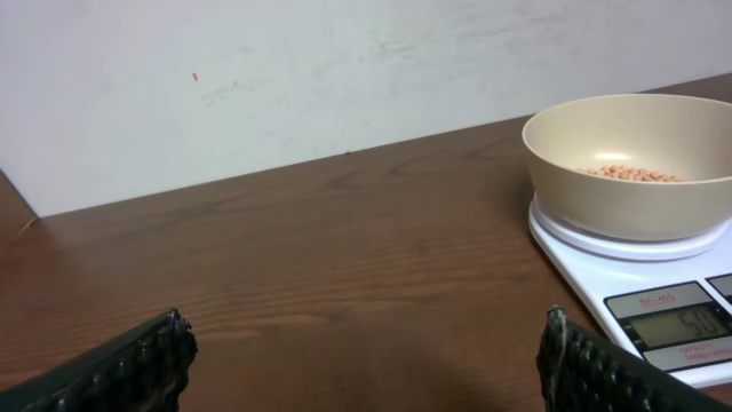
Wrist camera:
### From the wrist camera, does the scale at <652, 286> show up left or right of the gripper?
right

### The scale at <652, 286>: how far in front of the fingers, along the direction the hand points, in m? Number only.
0.137

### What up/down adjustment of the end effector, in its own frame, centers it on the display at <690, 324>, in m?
0.099 down

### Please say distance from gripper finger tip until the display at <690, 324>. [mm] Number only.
252

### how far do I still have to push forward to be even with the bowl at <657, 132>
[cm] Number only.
26.2

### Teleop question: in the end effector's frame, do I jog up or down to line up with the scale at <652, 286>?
down

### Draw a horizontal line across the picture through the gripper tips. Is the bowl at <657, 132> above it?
yes

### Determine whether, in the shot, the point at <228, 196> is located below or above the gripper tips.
above

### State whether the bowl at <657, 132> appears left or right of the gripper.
right

